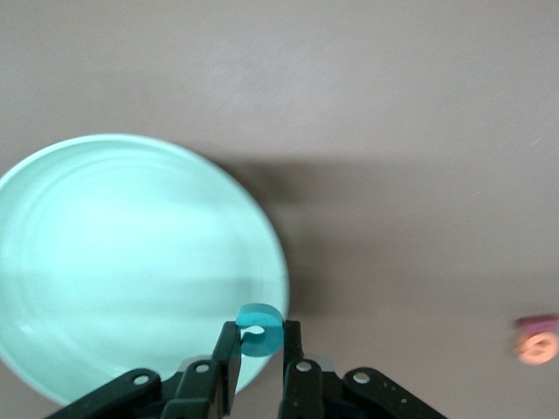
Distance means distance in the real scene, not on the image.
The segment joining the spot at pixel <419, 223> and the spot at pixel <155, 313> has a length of 19.7 cm.
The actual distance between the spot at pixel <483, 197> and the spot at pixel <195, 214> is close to 19.5 cm.
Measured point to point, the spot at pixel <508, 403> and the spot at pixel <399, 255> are 16.1 cm apart.
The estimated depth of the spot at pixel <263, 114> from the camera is 21.5 cm.
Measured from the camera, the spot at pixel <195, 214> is 22.4 cm away.
